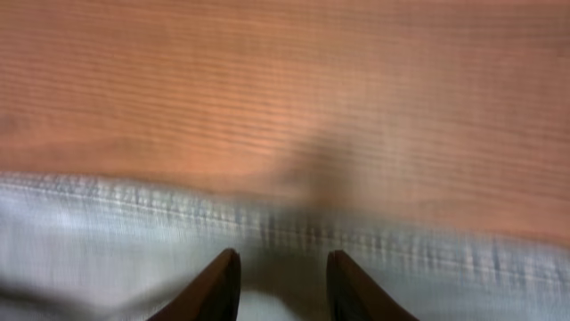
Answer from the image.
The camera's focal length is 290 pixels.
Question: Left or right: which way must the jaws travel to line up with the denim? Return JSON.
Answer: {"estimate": "left"}

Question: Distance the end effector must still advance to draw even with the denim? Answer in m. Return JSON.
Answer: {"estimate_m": 0.055}

